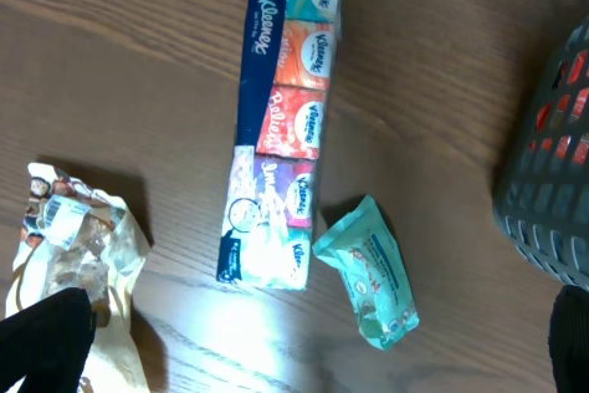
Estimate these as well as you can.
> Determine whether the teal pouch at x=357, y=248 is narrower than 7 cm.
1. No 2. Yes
2
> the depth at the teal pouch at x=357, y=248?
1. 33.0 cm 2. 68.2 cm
1
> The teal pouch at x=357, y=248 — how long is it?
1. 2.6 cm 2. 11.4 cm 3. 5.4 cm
2
